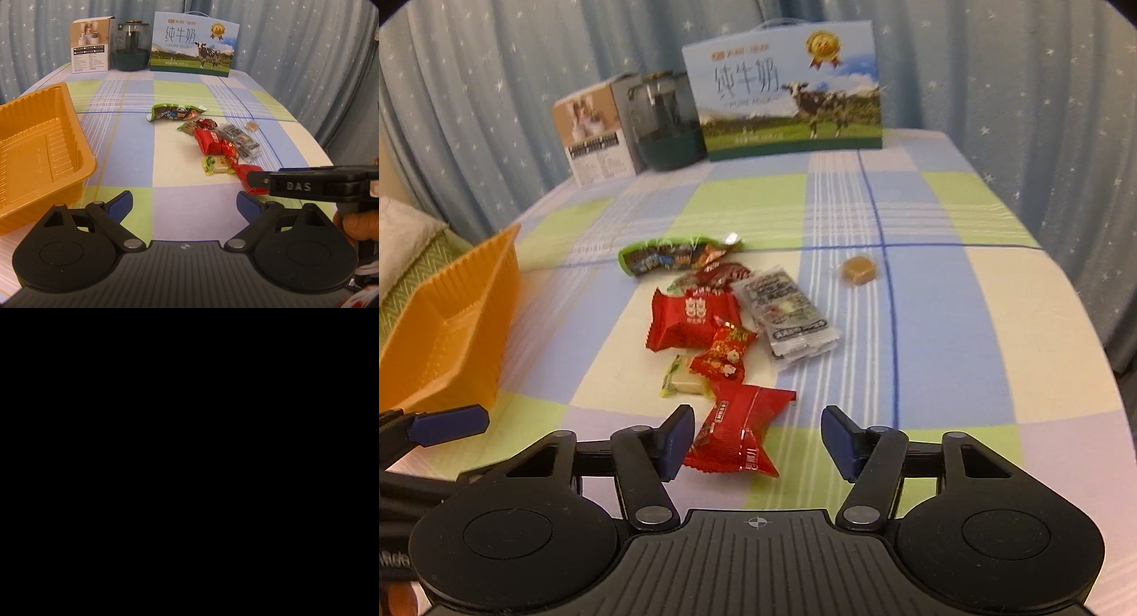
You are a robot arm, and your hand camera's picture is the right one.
Input: open gripper how much for the lone brown sweet at 858,270 (meters)?
Output: Approx. 0.032 meters
Input: Work out how far the pale candy at 682,382 is from the camera's viewpoint. Measure in meters.
Output: Approx. 0.218 meters
Input: Tell me how far into the scene the small white box at 594,138 sits, measured from the camera. Measure in meters.
Output: Approx. 0.514 meters
Input: Depth to the dark red candy at 723,273, please. Measure in meters.
Output: Approx. 0.271 meters
